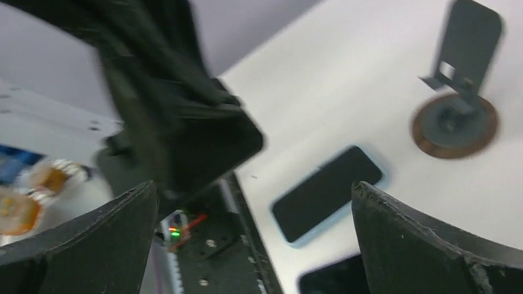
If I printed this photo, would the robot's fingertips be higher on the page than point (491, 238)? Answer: Yes.
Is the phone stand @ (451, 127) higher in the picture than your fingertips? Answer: Yes.
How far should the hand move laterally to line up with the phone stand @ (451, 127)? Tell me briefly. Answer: 22.8 centimetres right or so.
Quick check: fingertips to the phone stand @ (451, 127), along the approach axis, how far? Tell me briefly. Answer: Looks like 19.3 centimetres.
